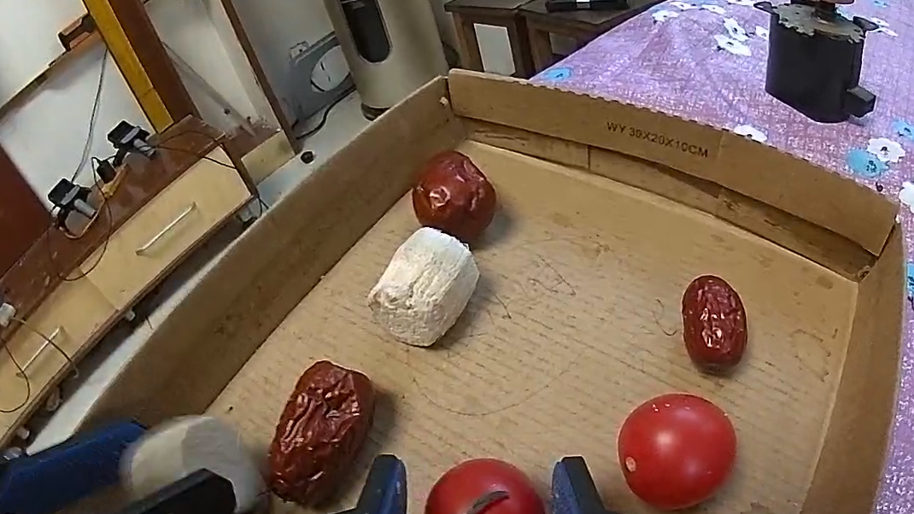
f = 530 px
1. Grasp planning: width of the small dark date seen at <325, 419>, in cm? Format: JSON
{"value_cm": 2.4}
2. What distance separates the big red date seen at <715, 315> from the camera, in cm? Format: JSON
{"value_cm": 14.6}
